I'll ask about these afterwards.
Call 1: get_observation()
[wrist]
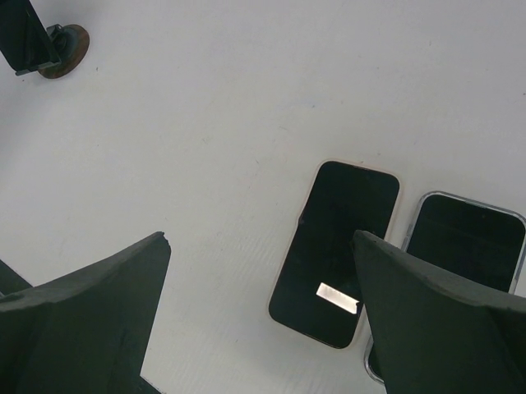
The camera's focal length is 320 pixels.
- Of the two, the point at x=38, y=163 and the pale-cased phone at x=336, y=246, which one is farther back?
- The point at x=38, y=163.
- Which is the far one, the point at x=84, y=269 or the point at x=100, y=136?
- The point at x=100, y=136.
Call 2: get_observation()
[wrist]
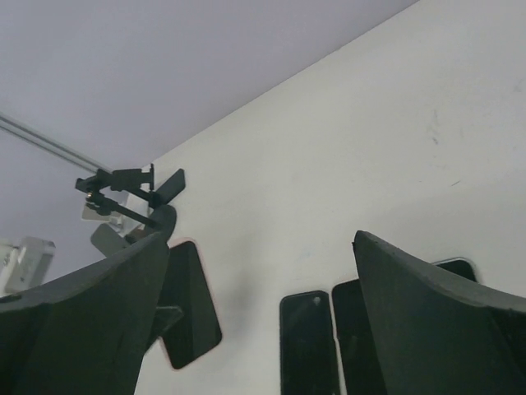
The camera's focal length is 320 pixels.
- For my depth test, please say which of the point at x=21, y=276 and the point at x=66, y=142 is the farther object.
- The point at x=66, y=142.
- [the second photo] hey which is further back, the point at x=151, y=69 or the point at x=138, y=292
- The point at x=151, y=69.
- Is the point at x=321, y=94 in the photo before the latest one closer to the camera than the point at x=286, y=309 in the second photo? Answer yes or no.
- Yes.
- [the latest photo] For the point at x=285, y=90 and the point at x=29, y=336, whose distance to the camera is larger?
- The point at x=285, y=90.
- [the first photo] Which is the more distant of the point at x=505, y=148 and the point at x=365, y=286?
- The point at x=505, y=148.
